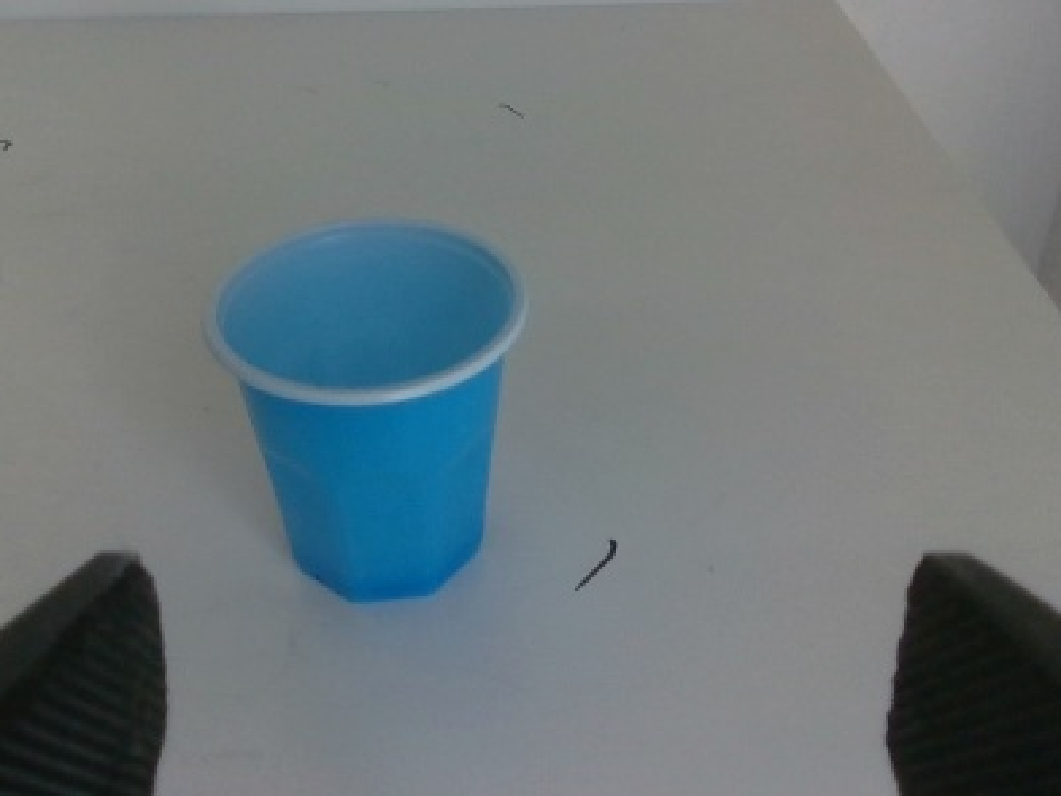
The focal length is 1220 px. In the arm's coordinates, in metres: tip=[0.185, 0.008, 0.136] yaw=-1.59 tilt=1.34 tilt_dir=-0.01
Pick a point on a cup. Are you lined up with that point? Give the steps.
Cup: pixel (365, 322)
Where the gripper would land if it went straight down: below the image
Offset right in the image ≈ -0.037 m
Offset up in the image ≈ 0.181 m
Image right, in the arm's axes = (cos(yaw), sin(yaw)) = (cos(-1.59), sin(-1.59)) = (-0.019, -1.000)
Image up, in the arm's axes = (-sin(yaw), cos(yaw)) = (1.000, -0.019)
Move = offset right · image right + offset up · image up = -0.037 · (-0.019, -1.000) + 0.181 · (1.000, -0.019) = (0.182, 0.034) m
Target = tip + move = (0.185, 0.008) + (0.182, 0.034) = (0.367, 0.042) m
Distance to move = √(0.182² + 0.034²) = 0.185 m
Lined up (within 0.02 m)? 0.185 ≥ 0.02, so no
